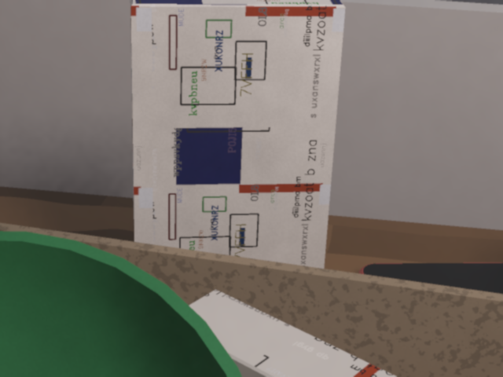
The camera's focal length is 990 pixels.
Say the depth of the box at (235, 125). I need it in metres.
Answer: The estimated depth of the box at (235, 125) from the camera is 0.407m.
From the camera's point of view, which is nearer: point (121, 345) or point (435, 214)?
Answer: Depth-wise, of point (121, 345) and point (435, 214), the nearer is point (121, 345).
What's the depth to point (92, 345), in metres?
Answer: Point (92, 345) is at a depth of 0.255m.
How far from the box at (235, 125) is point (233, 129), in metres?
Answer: The distance separating point (233, 129) and the box at (235, 125) is roughly 0.002m.
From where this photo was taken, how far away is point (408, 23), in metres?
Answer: The camera sees point (408, 23) at a depth of 0.654m.
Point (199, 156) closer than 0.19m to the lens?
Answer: No.
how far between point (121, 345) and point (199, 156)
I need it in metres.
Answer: distance from point (121, 345) to point (199, 156) is roughly 0.171m
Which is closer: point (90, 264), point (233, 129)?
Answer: The nearer to the camera, of point (90, 264) and point (233, 129), is point (90, 264).
